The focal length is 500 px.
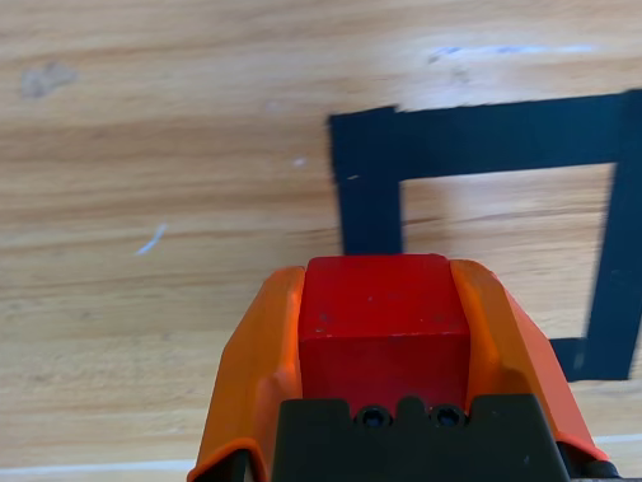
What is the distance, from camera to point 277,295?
12.2cm

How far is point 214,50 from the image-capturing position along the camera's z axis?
136 mm

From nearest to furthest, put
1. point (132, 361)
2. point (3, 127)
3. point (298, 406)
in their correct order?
point (298, 406)
point (3, 127)
point (132, 361)

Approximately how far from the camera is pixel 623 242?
6.04 inches

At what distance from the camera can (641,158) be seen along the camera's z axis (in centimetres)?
14.2

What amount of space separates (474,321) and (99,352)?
0.442 ft

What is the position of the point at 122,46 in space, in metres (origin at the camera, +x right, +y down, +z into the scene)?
(-0.053, -0.052, 0.137)

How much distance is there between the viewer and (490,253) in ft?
0.516

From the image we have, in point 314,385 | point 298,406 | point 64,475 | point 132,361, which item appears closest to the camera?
point 298,406

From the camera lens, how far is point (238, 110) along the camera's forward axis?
0.143 meters

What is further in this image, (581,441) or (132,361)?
(132,361)

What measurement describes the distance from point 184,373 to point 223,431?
0.332 ft

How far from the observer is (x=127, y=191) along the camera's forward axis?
0.505ft

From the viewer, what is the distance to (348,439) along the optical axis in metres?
0.068

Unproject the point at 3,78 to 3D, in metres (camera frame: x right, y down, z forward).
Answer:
(-0.087, -0.045, 0.142)

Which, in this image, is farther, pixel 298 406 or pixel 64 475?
pixel 64 475

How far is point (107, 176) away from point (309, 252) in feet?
0.212

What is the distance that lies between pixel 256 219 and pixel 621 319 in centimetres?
12.8

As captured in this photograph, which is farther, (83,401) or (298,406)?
(83,401)

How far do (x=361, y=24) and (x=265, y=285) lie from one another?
73mm

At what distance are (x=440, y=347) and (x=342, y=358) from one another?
0.022 m

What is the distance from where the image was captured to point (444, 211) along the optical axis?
5.99 inches

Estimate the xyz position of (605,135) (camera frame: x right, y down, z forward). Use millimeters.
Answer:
(82, -30, 140)
